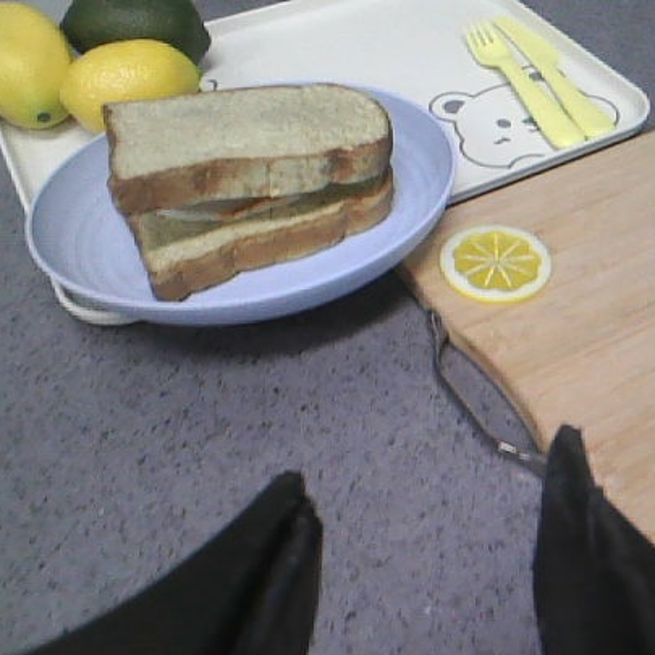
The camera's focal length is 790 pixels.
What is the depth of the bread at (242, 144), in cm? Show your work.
Real span ≈ 13.5 cm
Endpoints: (111, 159), (390, 128)
Apparent span = √((390 - 111)² + (159 - 128)²) = 281 px
Distance from the camera = focal length · real span / apparent span = 790 · 13.5 / 281 = 38.0 cm
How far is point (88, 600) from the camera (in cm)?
30.8
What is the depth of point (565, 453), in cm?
12.6
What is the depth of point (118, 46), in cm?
48.2
